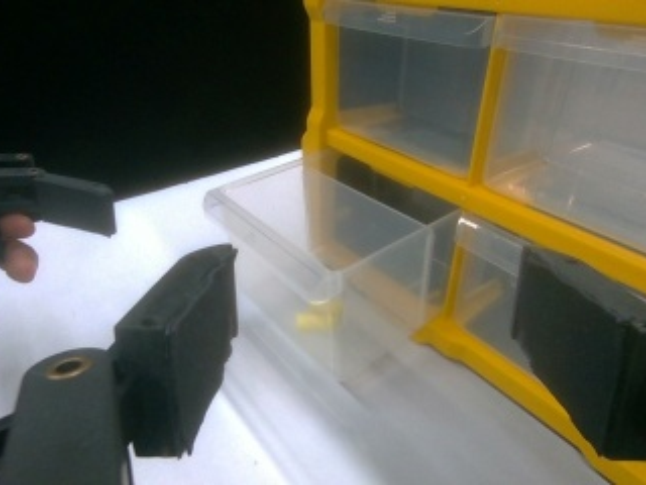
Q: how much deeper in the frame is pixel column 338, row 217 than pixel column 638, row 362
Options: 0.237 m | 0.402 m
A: 0.237 m
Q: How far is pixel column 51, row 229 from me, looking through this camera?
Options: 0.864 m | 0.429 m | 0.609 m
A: 0.429 m
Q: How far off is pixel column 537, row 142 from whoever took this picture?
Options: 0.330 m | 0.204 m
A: 0.204 m
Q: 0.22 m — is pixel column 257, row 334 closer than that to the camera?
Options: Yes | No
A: No
